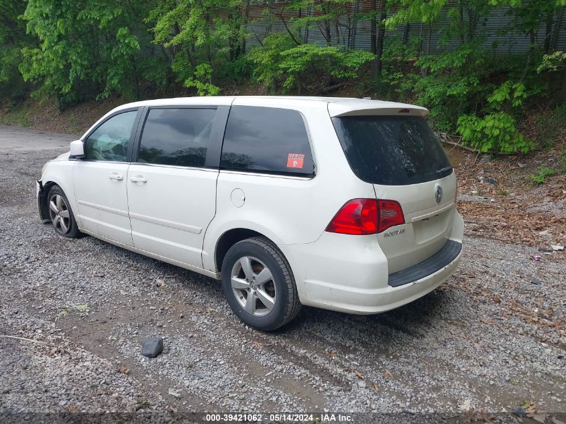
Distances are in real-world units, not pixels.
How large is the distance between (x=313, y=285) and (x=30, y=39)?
28.4m

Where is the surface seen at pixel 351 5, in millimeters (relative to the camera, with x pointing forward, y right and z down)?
(13767, 2116, -6440)

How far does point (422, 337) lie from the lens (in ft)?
11.7

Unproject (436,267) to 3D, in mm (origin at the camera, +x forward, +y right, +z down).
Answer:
(3505, 1218, 440)

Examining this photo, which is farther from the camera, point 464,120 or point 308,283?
point 464,120

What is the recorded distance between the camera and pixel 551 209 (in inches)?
293

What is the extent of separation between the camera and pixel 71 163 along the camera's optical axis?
537cm

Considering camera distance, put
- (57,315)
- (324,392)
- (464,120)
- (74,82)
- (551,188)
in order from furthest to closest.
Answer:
(74,82)
(464,120)
(551,188)
(57,315)
(324,392)

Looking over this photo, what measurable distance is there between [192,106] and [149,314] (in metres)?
1.93

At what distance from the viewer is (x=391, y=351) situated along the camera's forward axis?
338 cm

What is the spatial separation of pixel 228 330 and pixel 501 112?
28.2 feet

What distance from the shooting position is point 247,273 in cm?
353

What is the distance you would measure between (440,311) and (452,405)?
4.29 feet

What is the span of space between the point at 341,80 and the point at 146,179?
11.7 meters

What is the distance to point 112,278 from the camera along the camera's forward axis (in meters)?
4.58

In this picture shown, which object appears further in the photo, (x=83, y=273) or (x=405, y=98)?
(x=405, y=98)

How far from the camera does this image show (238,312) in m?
3.68

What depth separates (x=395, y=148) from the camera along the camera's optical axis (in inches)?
132

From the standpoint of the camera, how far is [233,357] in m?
3.27

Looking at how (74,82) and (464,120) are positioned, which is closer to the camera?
(464,120)

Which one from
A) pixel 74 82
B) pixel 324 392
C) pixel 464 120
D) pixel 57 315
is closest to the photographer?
pixel 324 392

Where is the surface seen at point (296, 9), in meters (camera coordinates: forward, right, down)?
(13.91, 0.41, -6.36)

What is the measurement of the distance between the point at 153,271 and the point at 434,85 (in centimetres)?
845
